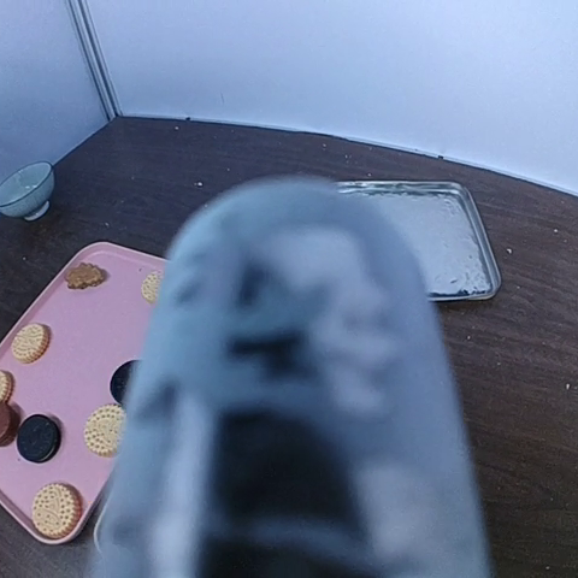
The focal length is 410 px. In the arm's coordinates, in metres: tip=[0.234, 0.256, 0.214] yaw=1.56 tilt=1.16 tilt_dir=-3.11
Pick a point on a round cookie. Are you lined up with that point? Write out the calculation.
Round cookie: at (55, 508)
Where the gripper would land if lowered vertically: (332, 560)
Error right in the picture ≈ -0.221 m
Error up in the picture ≈ 0.021 m
Picture right, in the arm's axes = (cos(yaw), sin(yaw)) = (cos(1.56), sin(1.56)) = (0.011, 1.000)
Picture up, in the arm's axes = (-sin(yaw), cos(yaw)) = (-1.000, 0.011)
Move = error right × picture right + error up × picture up = -0.221 × (0.011, 1.000) + 0.021 × (-1.000, 0.011) = (-0.023, -0.221) m
New position = tip + move = (0.234, 0.256) + (-0.023, -0.221) = (0.211, 0.035) m
Distance to move = √((-0.023)² + (-0.221)²) = 0.222 m
Lined up (within 0.02 m)? 0.222 ≥ 0.02, so no
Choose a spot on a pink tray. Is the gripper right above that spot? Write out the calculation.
Pink tray: at (99, 324)
Where the gripper would land if lowered vertically: (332, 560)
Error right in the picture ≈ -0.232 m
Error up in the picture ≈ 0.217 m
Picture right, in the arm's axes = (cos(yaw), sin(yaw)) = (cos(1.56), sin(1.56)) = (0.011, 1.000)
Picture up, in the arm's axes = (-sin(yaw), cos(yaw)) = (-1.000, 0.011)
Move = error right × picture right + error up × picture up = -0.232 × (0.011, 1.000) + 0.217 × (-1.000, 0.011) = (-0.220, -0.230) m
New position = tip + move = (0.234, 0.256) + (-0.220, -0.230) = (0.014, 0.026) m
Distance to move = √((-0.220)² + (-0.230)²) = 0.318 m
Lined up (within 0.02 m)? 0.318 ≥ 0.02, so no
